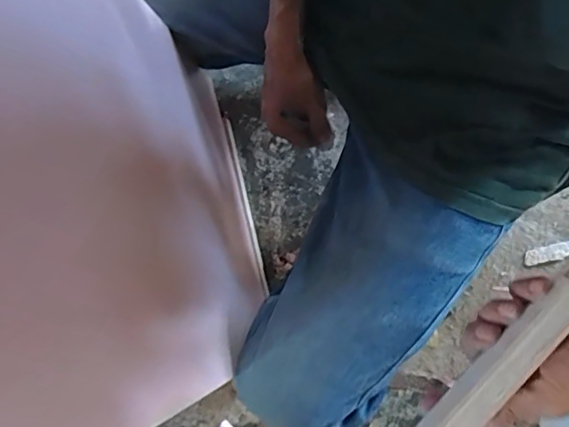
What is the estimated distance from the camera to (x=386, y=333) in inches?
17.27

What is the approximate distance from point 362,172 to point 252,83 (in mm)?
347

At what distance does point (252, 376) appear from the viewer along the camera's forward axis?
48.0 cm

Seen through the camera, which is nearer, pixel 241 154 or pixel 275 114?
pixel 275 114

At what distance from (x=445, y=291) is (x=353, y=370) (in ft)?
0.351

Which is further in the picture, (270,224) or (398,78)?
(270,224)

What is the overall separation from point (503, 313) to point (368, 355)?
152mm

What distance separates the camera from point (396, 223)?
1.439 ft

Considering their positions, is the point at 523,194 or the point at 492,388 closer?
the point at 492,388

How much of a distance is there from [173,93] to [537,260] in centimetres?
50.7

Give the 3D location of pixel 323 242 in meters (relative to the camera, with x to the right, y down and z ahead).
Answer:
(0.042, 0.027, 0.484)

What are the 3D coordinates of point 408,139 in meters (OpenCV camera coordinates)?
(0.116, -0.069, 0.435)

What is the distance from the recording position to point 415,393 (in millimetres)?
647

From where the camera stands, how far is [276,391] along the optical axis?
47.4 centimetres

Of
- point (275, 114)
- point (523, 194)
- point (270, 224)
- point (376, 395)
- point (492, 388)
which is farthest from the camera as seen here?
point (270, 224)

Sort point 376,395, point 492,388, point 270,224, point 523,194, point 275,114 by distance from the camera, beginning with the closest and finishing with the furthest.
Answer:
1. point 492,388
2. point 523,194
3. point 376,395
4. point 275,114
5. point 270,224

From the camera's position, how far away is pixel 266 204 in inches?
28.28

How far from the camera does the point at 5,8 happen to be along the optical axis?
315 mm

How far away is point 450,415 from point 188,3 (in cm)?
49.4

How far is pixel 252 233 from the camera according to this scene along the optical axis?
708 millimetres

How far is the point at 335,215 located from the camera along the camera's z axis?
1.586 ft

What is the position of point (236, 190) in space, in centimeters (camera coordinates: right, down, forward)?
(-5.9, -3.4, 69.2)

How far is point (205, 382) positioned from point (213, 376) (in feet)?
0.070
